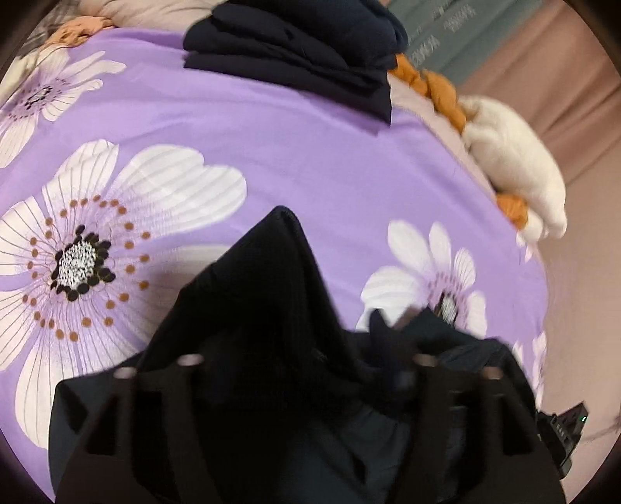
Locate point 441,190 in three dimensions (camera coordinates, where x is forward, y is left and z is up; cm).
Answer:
(34.1, -21.2, 10.3)

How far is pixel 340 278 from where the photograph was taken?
182mm

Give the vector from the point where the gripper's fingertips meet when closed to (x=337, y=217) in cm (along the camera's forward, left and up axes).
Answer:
(7.8, -2.3, 6.7)

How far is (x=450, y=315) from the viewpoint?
23.3 cm

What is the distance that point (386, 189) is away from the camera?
0.267 m

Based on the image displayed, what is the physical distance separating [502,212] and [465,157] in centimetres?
15.3

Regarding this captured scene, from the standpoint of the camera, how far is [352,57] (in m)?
0.221

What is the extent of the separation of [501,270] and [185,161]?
54.0 centimetres

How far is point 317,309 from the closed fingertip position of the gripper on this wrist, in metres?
0.005

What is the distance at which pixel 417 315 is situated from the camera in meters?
0.194

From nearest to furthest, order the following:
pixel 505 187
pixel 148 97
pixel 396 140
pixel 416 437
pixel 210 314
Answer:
pixel 416 437, pixel 210 314, pixel 148 97, pixel 396 140, pixel 505 187

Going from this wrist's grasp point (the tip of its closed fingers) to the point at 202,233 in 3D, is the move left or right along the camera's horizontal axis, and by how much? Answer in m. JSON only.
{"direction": "left", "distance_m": 0.071}

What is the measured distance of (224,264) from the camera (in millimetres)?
119

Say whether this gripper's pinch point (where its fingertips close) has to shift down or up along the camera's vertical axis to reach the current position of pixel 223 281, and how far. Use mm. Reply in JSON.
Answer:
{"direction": "up", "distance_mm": 21}

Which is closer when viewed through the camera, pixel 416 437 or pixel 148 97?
pixel 416 437

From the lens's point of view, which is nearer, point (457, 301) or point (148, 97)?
point (148, 97)

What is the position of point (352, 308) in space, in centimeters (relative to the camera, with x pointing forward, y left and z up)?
(17.6, -3.1, -4.1)

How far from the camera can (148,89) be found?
0.530 ft

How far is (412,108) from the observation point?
309mm

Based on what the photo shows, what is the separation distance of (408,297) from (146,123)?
287 mm

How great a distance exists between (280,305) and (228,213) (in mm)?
79

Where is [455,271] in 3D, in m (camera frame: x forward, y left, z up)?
(0.277, -0.192, -0.024)

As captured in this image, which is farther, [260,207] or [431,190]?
[431,190]

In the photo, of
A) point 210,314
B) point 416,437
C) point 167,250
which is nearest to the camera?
point 416,437

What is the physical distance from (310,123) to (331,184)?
0.095 meters

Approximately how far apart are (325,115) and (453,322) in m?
0.298

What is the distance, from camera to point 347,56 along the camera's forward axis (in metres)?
0.222
